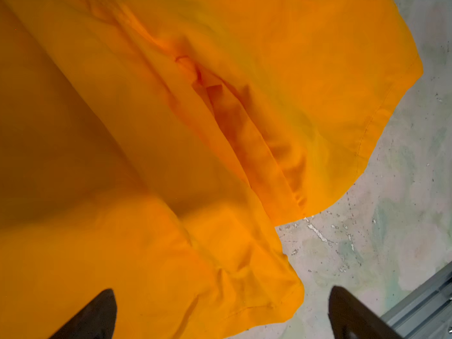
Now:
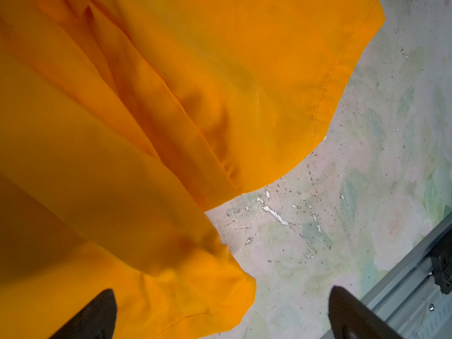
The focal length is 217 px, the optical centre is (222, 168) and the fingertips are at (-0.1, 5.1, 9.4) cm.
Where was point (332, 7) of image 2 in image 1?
[378, 65]
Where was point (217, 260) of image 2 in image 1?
[281, 266]
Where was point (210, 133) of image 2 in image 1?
[288, 172]
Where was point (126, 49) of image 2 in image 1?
[238, 112]
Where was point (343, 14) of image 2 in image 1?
[387, 67]
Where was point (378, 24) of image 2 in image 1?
[417, 76]
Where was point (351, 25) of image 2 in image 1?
[392, 77]
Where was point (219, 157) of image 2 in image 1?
[293, 189]
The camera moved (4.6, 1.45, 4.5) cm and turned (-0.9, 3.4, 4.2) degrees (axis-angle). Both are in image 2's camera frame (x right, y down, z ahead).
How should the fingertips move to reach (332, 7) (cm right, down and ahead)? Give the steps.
Same point in image 1: (378, 65)
Lens distortion: small
Corrected for the turn = (378, 65) rotated by (0.9, -3.4, -4.2) degrees = (353, 54)
Shift in y = 54 - 7 = 47 px
Pixels from centre = 54 - 168 = -114 px
Depth = (focal length * move down - pixels from centre * move ahead) / shift = (217 * 1.45 - (-114) * 4.5) / 47 = (314.65 - (-513)) / 47 = 827.65 / 47 = 17.6 cm
Right of the camera ~ 8.9 cm
Down from the camera ~ -12.2 cm
Offset = (right, down, depth) - fingertips = (8.9, -12.2, 17.6) - (-0.1, 5.1, 9.4) = (9.0, -17.3, 8.2) cm
Between the fingers? no
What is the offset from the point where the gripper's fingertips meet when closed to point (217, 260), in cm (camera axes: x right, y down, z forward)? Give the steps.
Same point in image 1: (281, 266)
Lens distortion: small
Corrected for the turn = (281, 266) rotated by (0.9, -3.4, -4.2) degrees = (274, 256)
Shift in x = 274 - 217 = 57 px
Pixels from centre = 274 - 222 = 52 px
Depth = (focal length * move right - pixels from centre * move ahead) / shift = (217 * 4.6 - 52 * 4.5) / 57 = (998.2 - 234) / 57 = 764.2 / 57 = 13.4 cm
Right of the camera ~ -0.3 cm
Down from the camera ~ 5.3 cm
Offset = (right, down, depth) - fingertips = (-0.3, 5.3, 13.4) - (-0.1, 5.1, 9.4) = (-0.2, 0.2, 4.0) cm
Between the fingers? no
